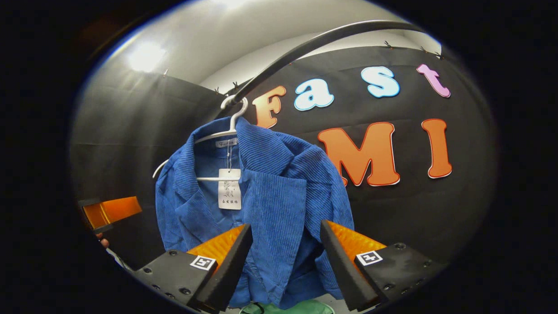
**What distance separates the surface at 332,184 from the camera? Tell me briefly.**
Maybe 21.8 cm.

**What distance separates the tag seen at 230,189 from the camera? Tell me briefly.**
Maybe 27.9 cm.

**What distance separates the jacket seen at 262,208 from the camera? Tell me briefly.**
Maybe 20.8 cm.

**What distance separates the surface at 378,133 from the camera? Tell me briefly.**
Maybe 53.0 cm.

